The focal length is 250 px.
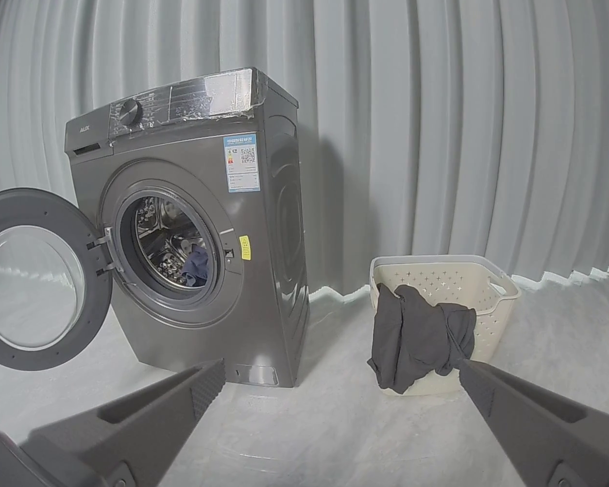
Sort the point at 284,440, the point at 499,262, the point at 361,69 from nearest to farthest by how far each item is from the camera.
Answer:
the point at 284,440 < the point at 361,69 < the point at 499,262

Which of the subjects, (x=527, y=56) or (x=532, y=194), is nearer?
(x=527, y=56)

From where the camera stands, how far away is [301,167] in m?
0.97

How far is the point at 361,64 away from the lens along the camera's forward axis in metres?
0.83

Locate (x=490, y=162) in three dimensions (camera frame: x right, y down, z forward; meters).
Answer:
(0.773, -0.341, 0.853)

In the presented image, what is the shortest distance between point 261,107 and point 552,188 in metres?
1.33

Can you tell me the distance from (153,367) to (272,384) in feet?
1.53

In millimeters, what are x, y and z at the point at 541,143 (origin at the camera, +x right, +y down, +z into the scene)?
(1094, -468, 814)

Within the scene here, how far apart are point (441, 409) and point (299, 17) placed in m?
1.43

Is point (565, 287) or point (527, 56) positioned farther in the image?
point (565, 287)

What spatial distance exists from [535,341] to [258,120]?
119.2cm

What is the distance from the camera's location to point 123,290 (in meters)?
0.68

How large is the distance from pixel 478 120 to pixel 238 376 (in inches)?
51.41

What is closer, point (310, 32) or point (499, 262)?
point (310, 32)

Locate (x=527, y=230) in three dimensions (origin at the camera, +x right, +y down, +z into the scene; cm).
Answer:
(111.7, -5.9, 97.7)

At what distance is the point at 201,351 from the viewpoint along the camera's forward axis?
2.328 ft

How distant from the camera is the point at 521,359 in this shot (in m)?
0.66

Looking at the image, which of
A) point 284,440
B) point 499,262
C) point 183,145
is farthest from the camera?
point 499,262

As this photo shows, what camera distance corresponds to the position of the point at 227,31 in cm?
82.8

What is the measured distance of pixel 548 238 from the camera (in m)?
0.93

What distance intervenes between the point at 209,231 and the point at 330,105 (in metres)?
0.69

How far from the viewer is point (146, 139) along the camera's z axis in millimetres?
487

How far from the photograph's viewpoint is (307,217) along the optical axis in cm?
105.1
